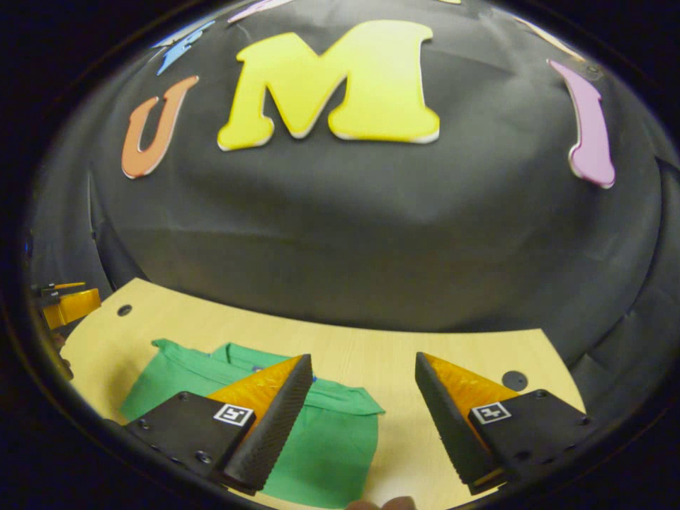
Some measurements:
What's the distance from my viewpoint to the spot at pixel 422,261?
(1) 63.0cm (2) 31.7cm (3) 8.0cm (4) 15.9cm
2
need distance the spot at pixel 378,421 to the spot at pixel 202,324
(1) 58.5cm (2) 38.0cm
2
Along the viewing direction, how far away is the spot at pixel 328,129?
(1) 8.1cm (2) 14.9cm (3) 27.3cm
3
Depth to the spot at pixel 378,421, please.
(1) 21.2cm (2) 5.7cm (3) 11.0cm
1
